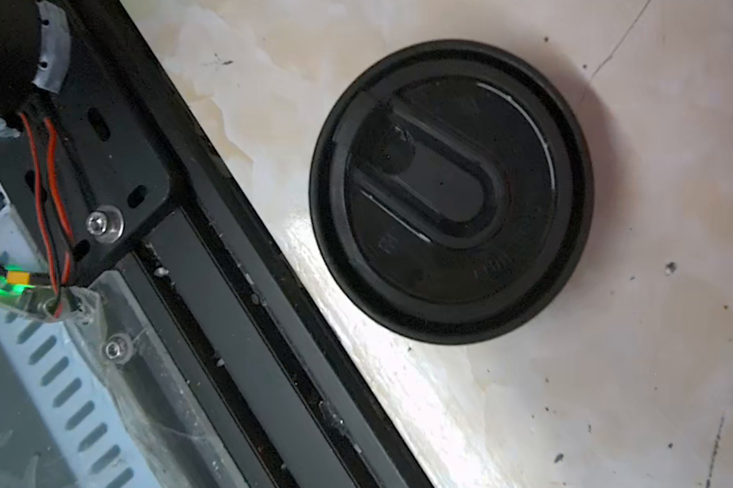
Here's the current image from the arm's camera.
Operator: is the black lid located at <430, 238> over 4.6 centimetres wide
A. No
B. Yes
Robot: B
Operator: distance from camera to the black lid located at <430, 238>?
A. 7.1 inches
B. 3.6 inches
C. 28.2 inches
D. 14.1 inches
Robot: A
